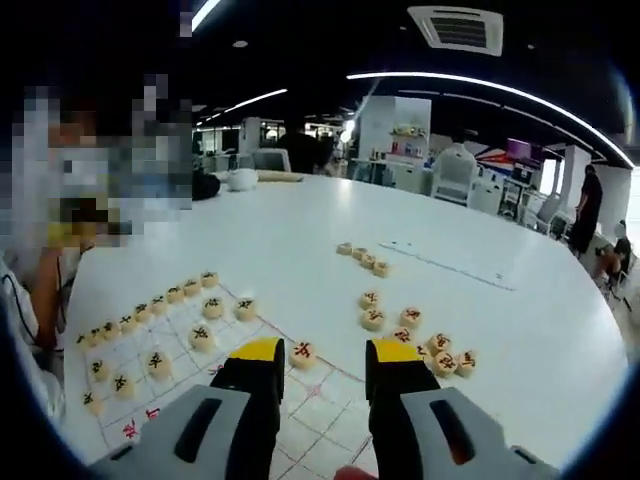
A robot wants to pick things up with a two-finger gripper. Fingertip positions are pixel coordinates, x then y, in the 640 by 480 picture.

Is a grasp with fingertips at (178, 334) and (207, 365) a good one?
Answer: No

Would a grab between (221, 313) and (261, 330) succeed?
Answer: No

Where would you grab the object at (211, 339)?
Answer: [[183, 349], [221, 330]]

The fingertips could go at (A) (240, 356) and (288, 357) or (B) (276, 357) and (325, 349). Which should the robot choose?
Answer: B

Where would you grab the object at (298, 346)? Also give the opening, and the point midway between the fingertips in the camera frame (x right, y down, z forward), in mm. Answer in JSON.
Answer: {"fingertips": [[277, 356], [326, 354]], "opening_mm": 47, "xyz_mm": [-22, 110, 181]}

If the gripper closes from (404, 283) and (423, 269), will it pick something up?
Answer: No

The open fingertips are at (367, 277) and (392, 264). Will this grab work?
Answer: Yes

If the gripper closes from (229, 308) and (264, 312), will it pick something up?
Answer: Yes

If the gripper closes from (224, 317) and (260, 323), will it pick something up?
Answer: No

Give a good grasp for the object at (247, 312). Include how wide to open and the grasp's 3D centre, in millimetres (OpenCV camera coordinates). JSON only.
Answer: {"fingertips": [[229, 308], [264, 312]], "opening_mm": 45, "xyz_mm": [-93, 82, 230]}

